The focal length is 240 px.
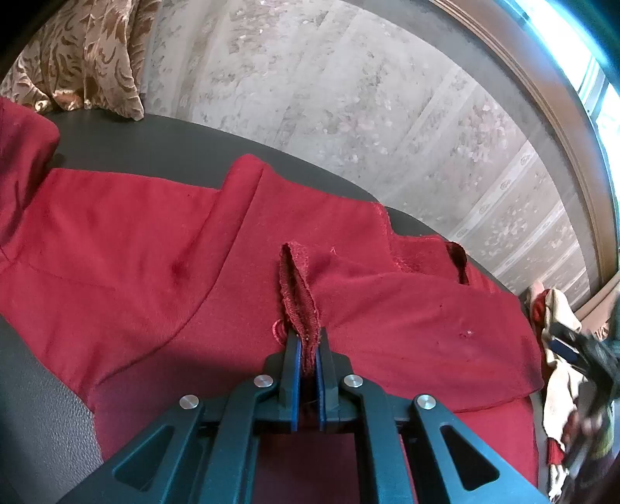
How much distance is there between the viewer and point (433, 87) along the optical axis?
19.4cm

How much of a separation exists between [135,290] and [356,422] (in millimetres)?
131

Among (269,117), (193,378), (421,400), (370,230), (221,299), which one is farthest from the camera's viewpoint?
(269,117)

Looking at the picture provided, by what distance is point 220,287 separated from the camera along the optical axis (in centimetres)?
13.6

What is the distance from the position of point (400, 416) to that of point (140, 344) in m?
0.126

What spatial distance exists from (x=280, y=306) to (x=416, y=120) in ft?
0.912

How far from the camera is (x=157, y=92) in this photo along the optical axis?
0.231 meters

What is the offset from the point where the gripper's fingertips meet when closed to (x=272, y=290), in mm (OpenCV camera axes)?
(-20, -22, 13)

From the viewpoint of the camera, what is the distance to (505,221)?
0.300 metres

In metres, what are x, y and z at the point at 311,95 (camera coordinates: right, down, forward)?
(0.007, -0.216, 0.237)

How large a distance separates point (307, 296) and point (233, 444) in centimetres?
9.2

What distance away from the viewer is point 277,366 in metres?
0.093

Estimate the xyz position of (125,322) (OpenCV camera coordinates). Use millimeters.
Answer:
(-100, 29, 102)

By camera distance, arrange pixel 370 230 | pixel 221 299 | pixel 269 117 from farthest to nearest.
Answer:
1. pixel 269 117
2. pixel 370 230
3. pixel 221 299

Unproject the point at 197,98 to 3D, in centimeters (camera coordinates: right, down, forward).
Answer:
(-15.4, -24.2, 24.5)

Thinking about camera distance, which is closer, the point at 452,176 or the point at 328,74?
the point at 328,74

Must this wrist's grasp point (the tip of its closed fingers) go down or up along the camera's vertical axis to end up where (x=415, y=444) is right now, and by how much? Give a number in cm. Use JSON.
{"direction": "down", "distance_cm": 2.1}

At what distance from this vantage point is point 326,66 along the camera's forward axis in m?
0.204

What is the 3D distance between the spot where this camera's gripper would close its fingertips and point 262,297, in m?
0.033

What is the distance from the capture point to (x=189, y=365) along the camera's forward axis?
0.106 metres

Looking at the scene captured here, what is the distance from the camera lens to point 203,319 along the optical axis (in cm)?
12.2

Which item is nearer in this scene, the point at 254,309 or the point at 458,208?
the point at 254,309

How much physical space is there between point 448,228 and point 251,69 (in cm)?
37.8

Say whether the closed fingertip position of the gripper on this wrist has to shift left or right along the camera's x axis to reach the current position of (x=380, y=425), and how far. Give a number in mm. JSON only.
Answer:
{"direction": "right", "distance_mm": 22}

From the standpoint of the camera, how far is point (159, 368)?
9.9cm

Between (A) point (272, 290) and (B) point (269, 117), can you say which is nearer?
(A) point (272, 290)

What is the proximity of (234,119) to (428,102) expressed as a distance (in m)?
0.258
